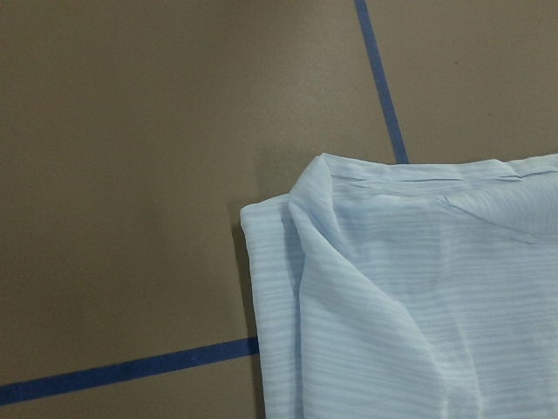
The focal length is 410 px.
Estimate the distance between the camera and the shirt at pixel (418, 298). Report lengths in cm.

Approximately 26.6 centimeters

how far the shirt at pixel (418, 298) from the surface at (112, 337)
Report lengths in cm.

Approximately 18.9 centimeters

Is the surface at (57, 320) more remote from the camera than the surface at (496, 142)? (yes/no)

No

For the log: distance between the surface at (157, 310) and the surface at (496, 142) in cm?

Approximately 27.7 centimeters

